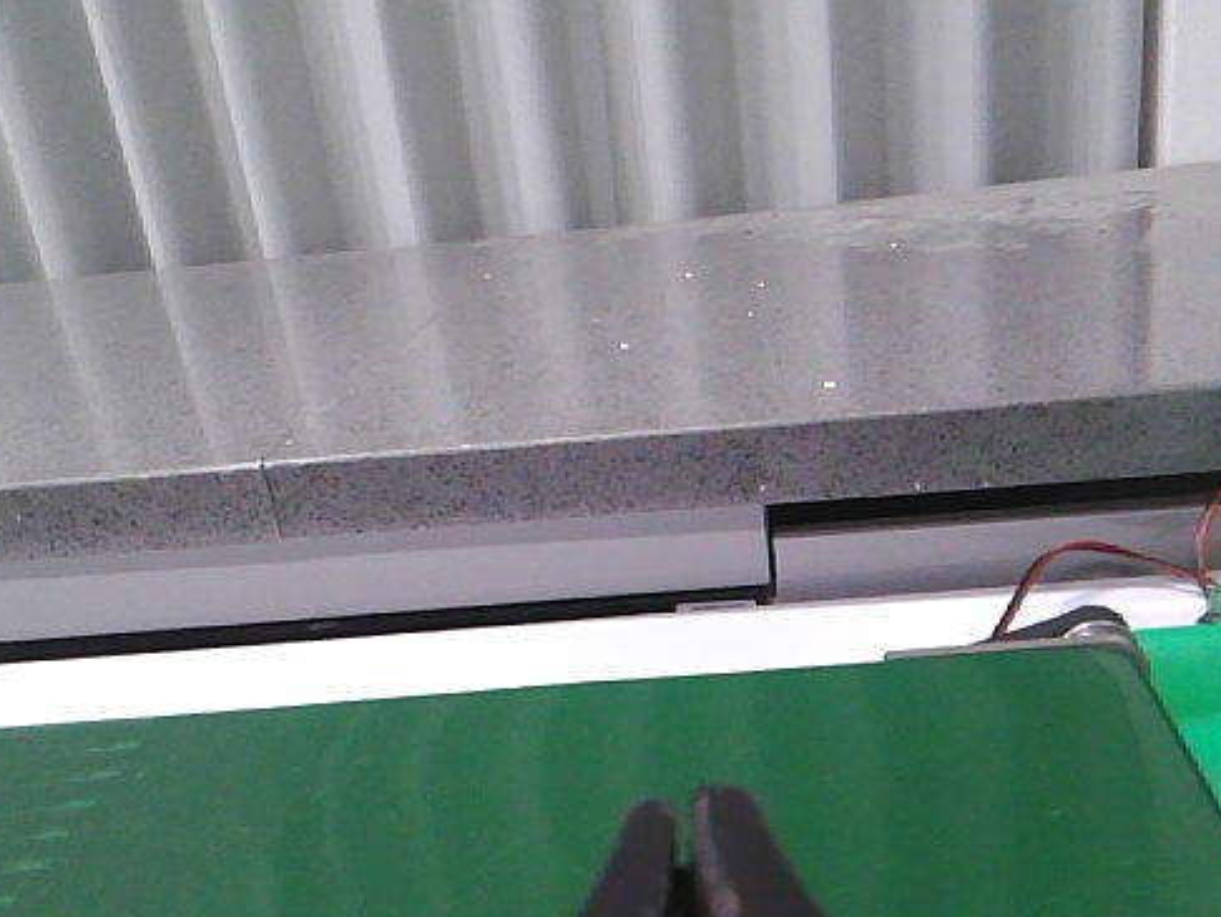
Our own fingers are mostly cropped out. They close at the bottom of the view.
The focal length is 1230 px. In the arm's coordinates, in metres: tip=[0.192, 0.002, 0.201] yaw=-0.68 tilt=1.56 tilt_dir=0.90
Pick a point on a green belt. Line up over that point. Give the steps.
Green belt: pixel (516, 837)
Where the gripper would land: below the image
Error right in the image ≈ -0.064 m
Error up in the image ≈ 0.185 m
Image right, in the arm's axes = (cos(yaw), sin(yaw)) = (cos(-0.68), sin(-0.68)) = (0.778, -0.629)
Image up, in the arm's axes = (-sin(yaw), cos(yaw)) = (0.629, 0.778)
Move = error right × image right + error up × image up = -0.064 × (0.778, -0.629) + 0.185 × (0.629, 0.778) = (0.067, 0.184) m
Target = tip + move = (0.192, 0.002) + (0.067, 0.184) = (0.259, 0.186) m
Distance to move = √(0.067² + 0.184²) = 0.196 m
Lined up to begin with (within 0.02 m)? 0.196 ≥ 0.02, so no
